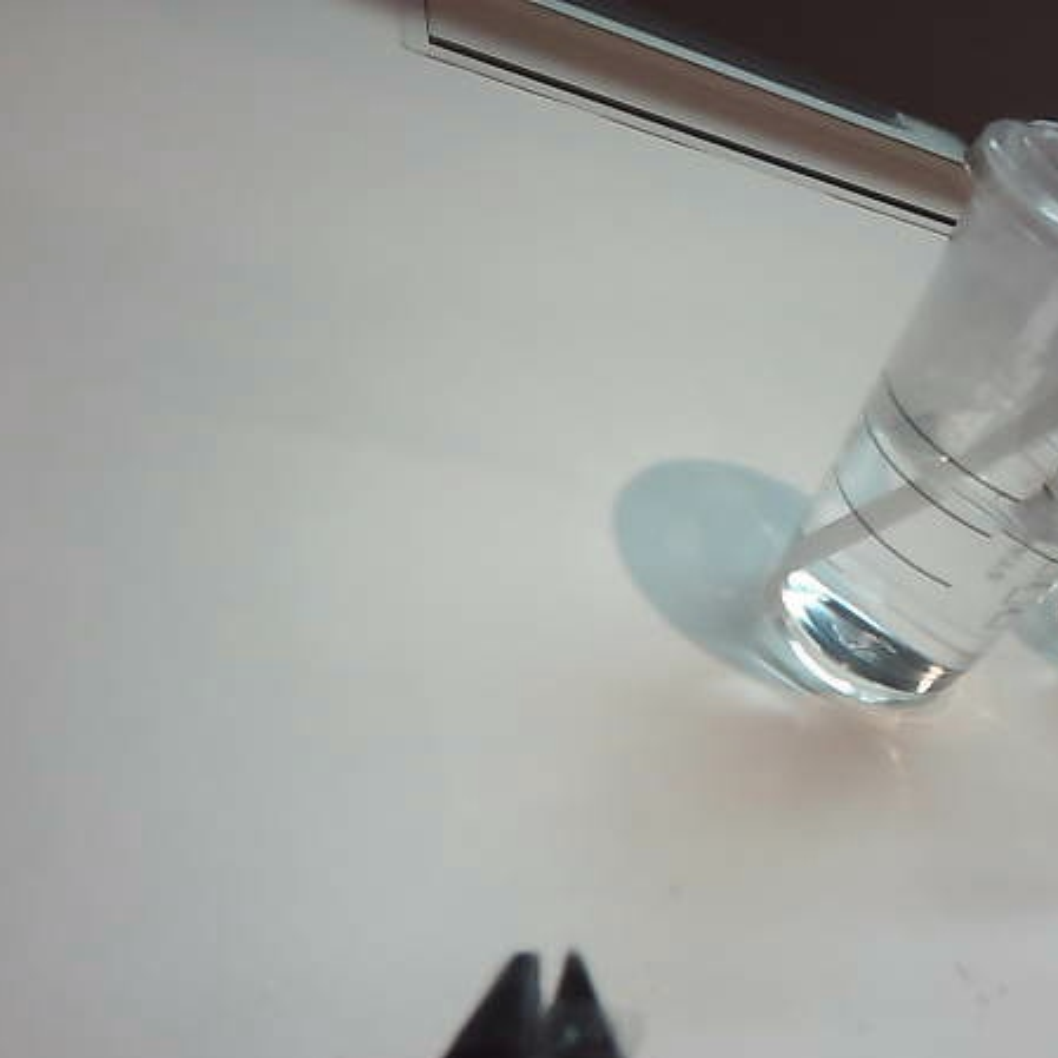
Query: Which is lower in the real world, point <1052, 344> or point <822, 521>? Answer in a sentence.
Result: Point <822, 521> is lower.
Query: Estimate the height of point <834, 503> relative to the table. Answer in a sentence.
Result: Its height is 1.8 inches.
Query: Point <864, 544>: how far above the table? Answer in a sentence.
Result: Its height is 1.8 inches.
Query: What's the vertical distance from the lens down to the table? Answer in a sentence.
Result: It's 8.0 inches up.
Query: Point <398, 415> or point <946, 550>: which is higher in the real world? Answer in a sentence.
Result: Point <946, 550> is higher.
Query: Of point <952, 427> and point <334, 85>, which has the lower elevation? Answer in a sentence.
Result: Point <334, 85> is lower.
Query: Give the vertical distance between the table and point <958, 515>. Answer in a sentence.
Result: Its height is 2.8 inches.
